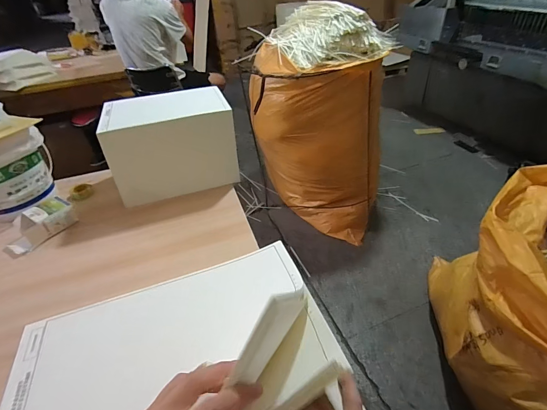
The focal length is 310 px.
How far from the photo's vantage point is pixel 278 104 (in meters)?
1.567

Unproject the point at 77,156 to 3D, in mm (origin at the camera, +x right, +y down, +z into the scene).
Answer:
(-1340, -335, 2200)

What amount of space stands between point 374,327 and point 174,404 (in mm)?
1308

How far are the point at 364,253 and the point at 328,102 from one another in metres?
0.869

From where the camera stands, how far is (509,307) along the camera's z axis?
0.939 metres

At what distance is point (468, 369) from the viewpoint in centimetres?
106.0

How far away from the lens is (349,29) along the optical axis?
1427 millimetres

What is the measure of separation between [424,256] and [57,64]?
104.68 inches

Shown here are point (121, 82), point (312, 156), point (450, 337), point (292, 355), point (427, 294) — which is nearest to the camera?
point (292, 355)

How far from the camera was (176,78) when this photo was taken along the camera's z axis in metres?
1.997

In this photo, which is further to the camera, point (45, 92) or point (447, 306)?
point (45, 92)

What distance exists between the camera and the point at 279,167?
179.8 centimetres

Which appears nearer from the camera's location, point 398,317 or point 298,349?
point 298,349

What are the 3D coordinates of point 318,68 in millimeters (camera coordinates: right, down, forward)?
(200, -602, 1373)

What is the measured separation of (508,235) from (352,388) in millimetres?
863

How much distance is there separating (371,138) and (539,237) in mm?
842

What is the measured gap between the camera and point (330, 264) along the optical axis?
5.626 ft

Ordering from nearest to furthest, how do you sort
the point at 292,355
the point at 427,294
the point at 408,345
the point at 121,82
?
1. the point at 292,355
2. the point at 408,345
3. the point at 427,294
4. the point at 121,82

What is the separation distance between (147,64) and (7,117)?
118.7 cm

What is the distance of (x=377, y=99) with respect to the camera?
1538mm

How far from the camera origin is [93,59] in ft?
7.439

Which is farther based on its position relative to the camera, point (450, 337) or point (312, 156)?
point (312, 156)

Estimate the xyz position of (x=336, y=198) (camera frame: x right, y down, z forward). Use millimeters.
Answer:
(371, -39, 1802)
